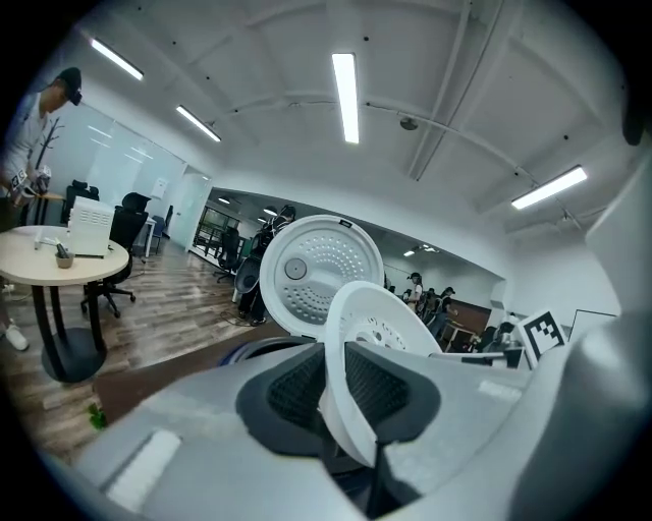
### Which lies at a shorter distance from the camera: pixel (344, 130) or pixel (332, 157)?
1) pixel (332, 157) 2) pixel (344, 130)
2) pixel (344, 130)

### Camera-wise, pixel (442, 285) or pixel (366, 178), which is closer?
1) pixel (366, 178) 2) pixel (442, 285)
1) pixel (366, 178)

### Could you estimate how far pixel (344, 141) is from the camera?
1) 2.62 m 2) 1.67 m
1) 2.62 m

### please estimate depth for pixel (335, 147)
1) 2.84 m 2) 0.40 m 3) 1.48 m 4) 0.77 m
1) 2.84 m

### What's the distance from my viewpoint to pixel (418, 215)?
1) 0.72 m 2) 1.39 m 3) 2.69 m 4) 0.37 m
3) 2.69 m

